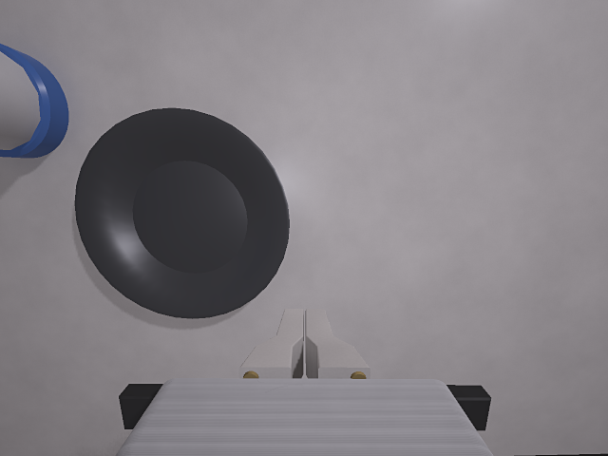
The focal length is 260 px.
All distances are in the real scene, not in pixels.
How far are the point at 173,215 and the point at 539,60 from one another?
35.5 centimetres

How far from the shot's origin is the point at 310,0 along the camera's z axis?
8.31 inches

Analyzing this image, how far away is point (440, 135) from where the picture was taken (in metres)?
0.23

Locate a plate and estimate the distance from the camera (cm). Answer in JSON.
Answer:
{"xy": [181, 213], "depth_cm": 24.5}

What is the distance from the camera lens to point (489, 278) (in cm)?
26.3

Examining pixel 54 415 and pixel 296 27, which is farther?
pixel 54 415

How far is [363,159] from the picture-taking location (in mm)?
238

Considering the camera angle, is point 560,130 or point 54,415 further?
point 54,415

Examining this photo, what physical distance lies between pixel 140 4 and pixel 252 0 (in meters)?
0.09

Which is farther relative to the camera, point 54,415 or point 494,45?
point 54,415

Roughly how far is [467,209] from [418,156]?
7.2cm

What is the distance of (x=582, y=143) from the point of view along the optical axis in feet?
0.77

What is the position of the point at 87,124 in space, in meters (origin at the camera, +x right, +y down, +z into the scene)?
(-0.196, -0.094, 0.232)

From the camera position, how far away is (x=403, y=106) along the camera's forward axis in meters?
0.23

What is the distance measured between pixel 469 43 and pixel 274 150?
0.624 feet

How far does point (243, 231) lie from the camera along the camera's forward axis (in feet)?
0.81

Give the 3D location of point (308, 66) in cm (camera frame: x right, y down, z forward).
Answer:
(0.4, -14.0, 22.1)

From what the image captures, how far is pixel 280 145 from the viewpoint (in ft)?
0.77
